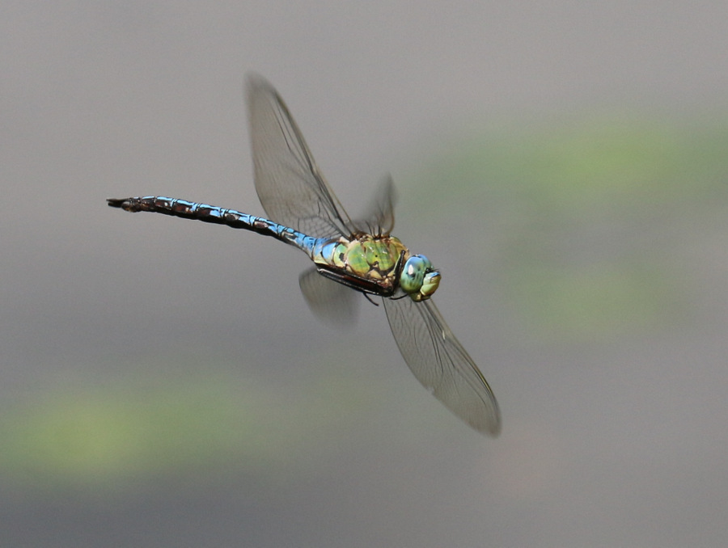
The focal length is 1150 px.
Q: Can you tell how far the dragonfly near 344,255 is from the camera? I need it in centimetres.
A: Roughly 24.5 centimetres from the viewpoint.
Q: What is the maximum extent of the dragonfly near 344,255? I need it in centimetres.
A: 9.4 centimetres, roughly.
